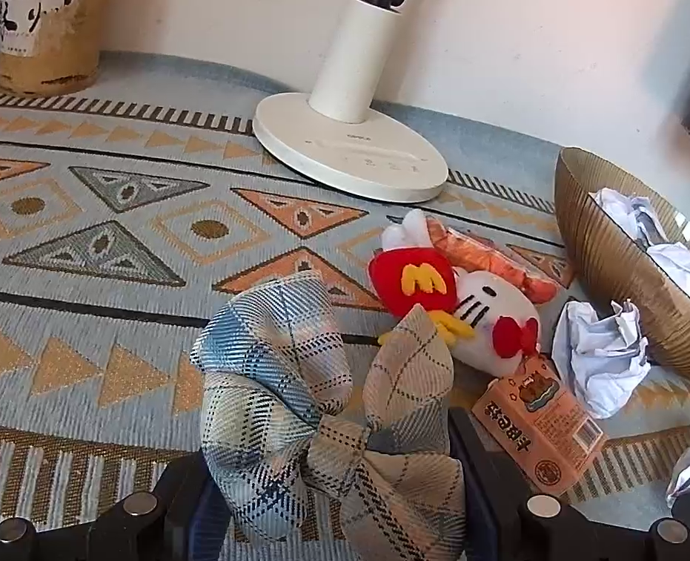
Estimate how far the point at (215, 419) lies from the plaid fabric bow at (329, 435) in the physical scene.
2.3 cm
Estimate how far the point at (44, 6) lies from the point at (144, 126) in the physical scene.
13.0 cm
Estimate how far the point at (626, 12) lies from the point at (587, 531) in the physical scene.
54.4 cm
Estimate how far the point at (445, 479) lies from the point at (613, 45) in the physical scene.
52.9 cm
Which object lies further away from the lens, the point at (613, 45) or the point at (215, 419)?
the point at (613, 45)
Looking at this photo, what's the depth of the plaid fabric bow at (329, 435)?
8.6 cm
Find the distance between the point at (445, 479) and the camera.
8.7 cm
